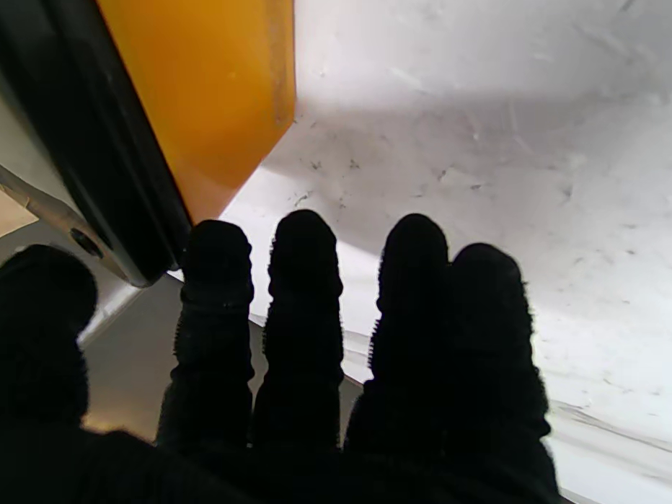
Pixel (x=598, y=51) appears at a camera distance of 8.9 centimeters.
From pixel (x=104, y=140) to pixel (x=171, y=347) it is 35.7 centimeters.
The additional distance from the camera to pixel (x=171, y=347), beyond pixel (x=590, y=344), is 22.0 centimeters.
